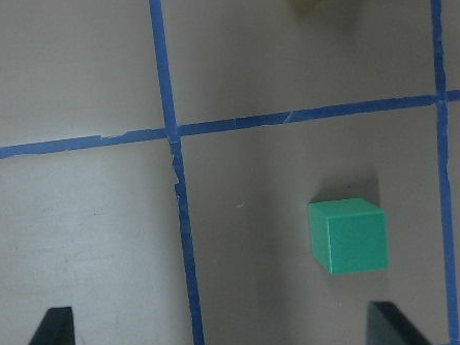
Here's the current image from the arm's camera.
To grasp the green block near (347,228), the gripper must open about 6 cm.
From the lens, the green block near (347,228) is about 39 cm away.
